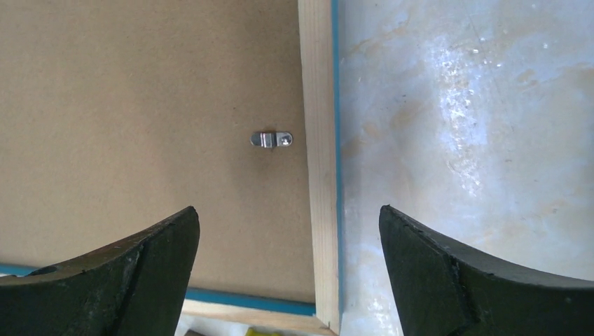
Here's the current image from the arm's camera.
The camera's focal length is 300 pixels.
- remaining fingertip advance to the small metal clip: 1.7 inches
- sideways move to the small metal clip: left by 0.5 inches
